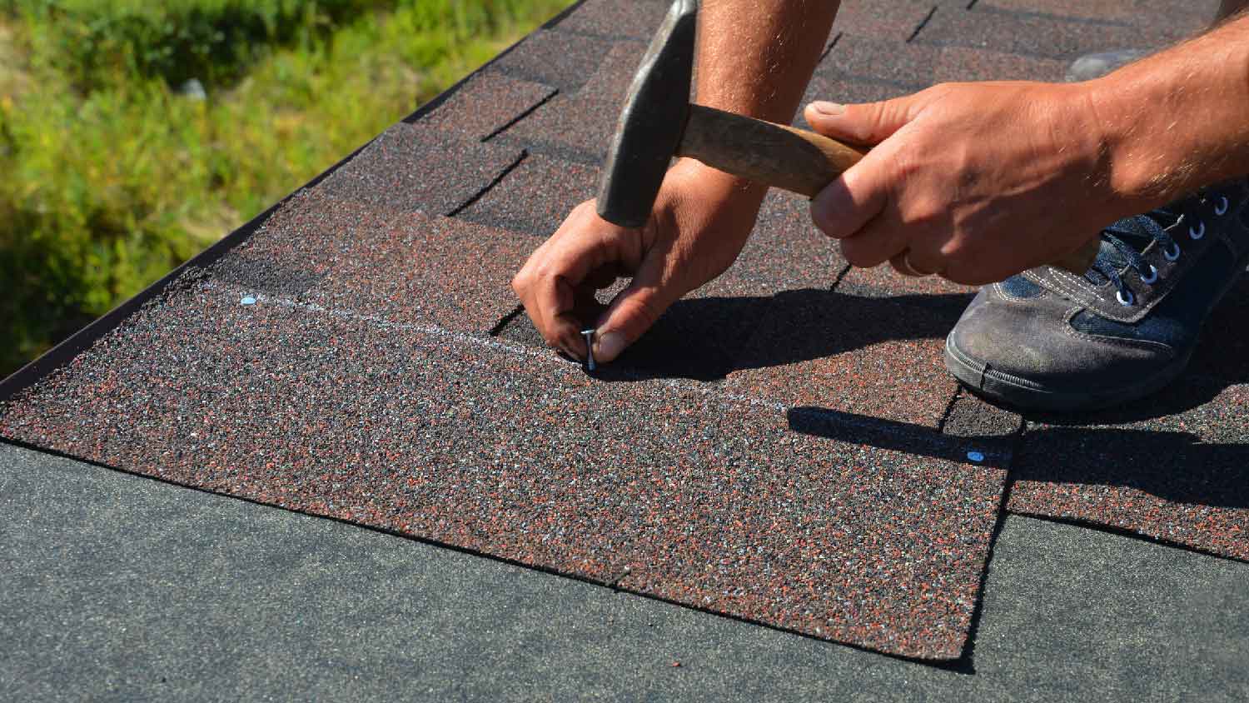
i need the depth for the wooden hammer handle
90.9 centimeters
If you measured straight from the spot at pixel x=1171, y=563 to the wooden hammer handle seen at x=789, y=157 with a ruler, what would you get?
29.6 centimeters
Estimate the distance that separates the spot at pixel x=515, y=549 and the spot at pixel x=852, y=366.
26.0 centimeters
Depth to the spot at pixel x=852, y=366, please.
106.2 centimeters
For the spot at pixel x=515, y=549 and the spot at pixel x=750, y=276, whose distance to the camera is larger?
the spot at pixel x=750, y=276
Camera distance of the spot at pixel x=1171, y=563?
92.7 centimeters
